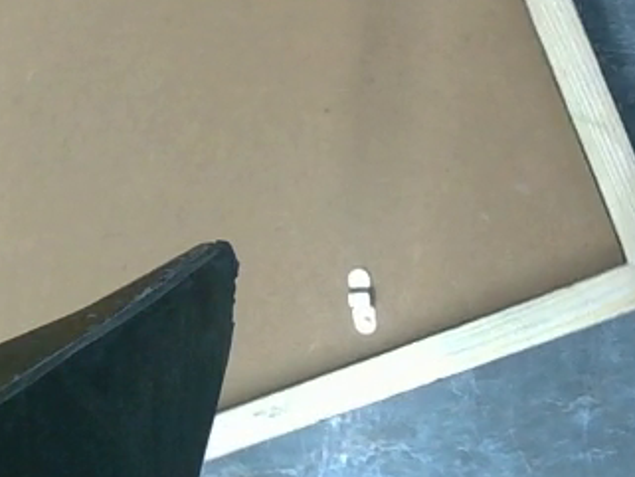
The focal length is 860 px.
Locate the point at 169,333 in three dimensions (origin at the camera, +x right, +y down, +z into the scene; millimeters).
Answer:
(-19, 13, 124)

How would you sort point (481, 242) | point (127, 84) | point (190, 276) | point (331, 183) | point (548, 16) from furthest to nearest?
point (127, 84)
point (331, 183)
point (481, 242)
point (548, 16)
point (190, 276)

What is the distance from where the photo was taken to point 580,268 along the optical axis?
29.6 cm

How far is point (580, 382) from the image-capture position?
0.300 metres

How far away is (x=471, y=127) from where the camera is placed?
12.18 inches

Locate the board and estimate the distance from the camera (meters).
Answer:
(88, 22), 0.366 meters

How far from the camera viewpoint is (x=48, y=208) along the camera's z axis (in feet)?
1.255

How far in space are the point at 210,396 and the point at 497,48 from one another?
20.3cm

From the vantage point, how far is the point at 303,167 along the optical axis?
337mm

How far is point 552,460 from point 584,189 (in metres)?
0.099

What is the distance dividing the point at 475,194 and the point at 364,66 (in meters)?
0.065

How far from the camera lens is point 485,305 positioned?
311mm

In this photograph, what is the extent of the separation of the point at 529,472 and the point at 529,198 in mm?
99

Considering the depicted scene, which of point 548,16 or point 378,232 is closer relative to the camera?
point 548,16

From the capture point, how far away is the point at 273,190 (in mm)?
342

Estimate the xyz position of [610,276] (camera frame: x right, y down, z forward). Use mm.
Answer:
(98, 13, 278)

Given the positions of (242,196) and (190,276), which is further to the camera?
(242,196)

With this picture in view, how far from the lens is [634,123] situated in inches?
11.26
